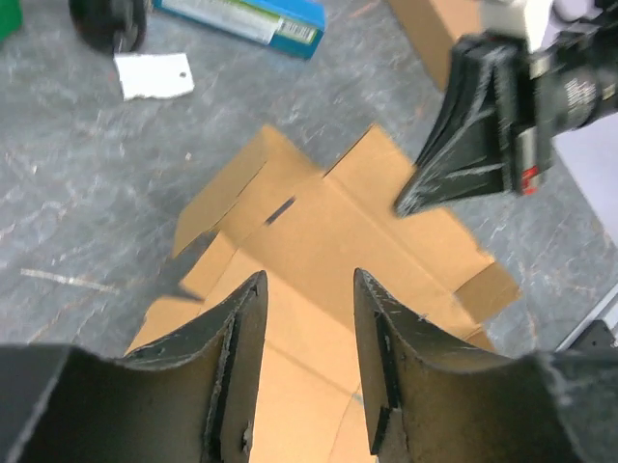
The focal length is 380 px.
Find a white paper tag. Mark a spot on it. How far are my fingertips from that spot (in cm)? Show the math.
Where the fingertips would meet: pixel (308, 282), depth ≈ 14.9 cm
White paper tag: pixel (149, 76), depth ≈ 37.0 cm
Ahead = object depth - fingertip depth = 37.0 - 14.9 = 22.1 cm
Right of the fingertips ≈ -16.1 cm
Down from the fingertips ≈ -17.3 cm
Total distance = sqrt(ahead^2 + right^2 + down^2) = sqrt(22.1^2 + (-16.1)^2 + (-17.3)^2) = 32.4 cm
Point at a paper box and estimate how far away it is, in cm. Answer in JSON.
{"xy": [435, 24], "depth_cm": 53.1}
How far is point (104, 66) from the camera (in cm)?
36.0
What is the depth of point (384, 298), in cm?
11.2
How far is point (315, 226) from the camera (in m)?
0.29
